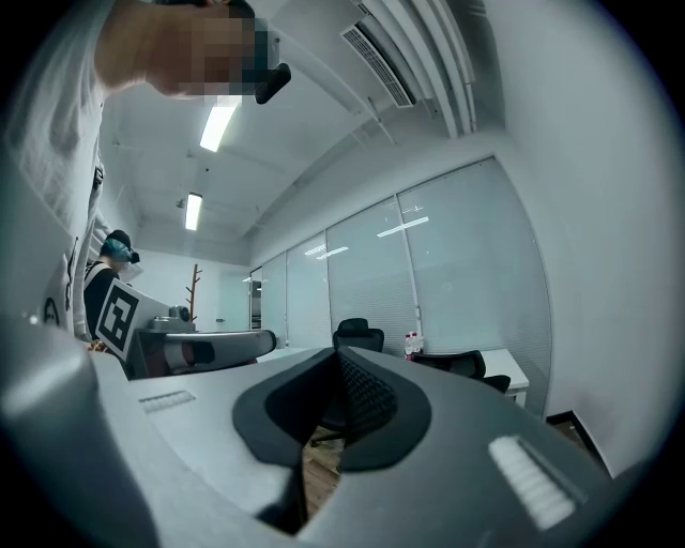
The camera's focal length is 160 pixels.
the spot at pixel column 445, row 182 camera range (metres): 1.45
the spot at pixel column 339, row 133 compared to the spot at pixel column 274, row 297, nearer: spot at pixel column 339, row 133
Euclidean the spot at pixel column 370, row 139–the spot at pixel column 293, row 150 (metres): 1.23
